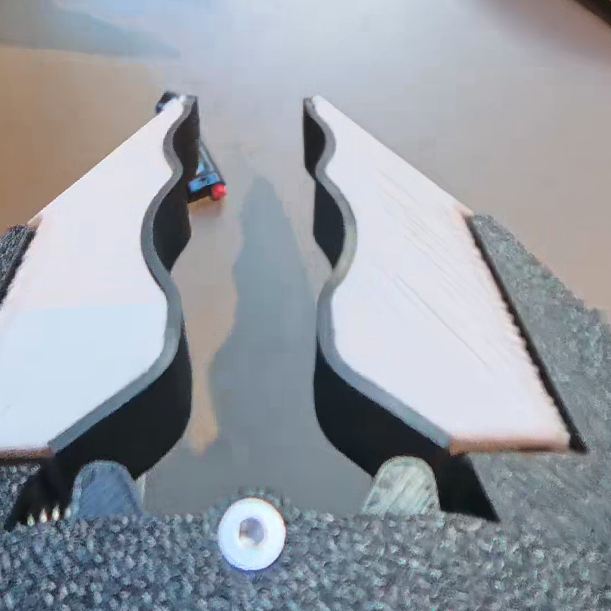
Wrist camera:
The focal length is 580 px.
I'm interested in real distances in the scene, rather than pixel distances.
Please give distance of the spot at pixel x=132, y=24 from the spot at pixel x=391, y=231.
17.6 cm
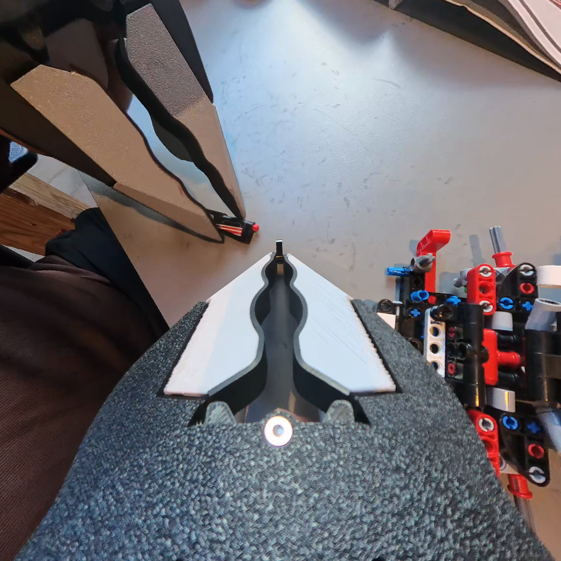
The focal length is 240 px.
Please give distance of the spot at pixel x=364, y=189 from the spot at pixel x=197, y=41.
21.6 cm
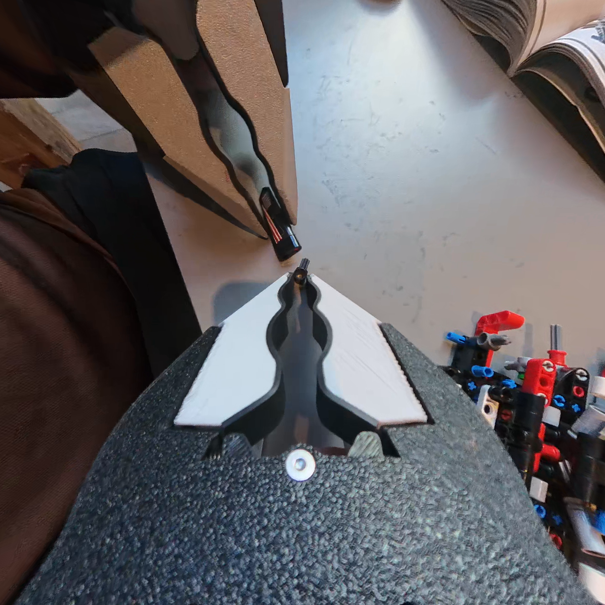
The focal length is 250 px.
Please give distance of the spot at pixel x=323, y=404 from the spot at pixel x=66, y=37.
16.1 cm
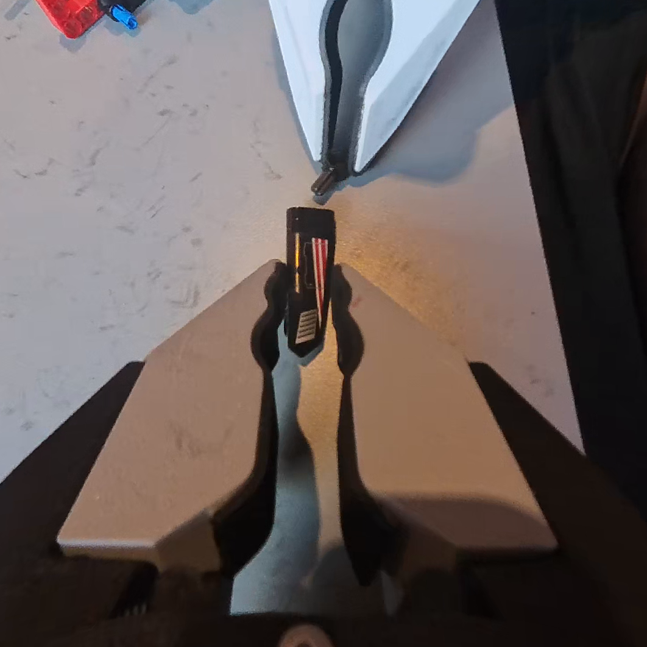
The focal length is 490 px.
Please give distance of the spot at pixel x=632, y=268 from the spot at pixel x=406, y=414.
19.6 cm
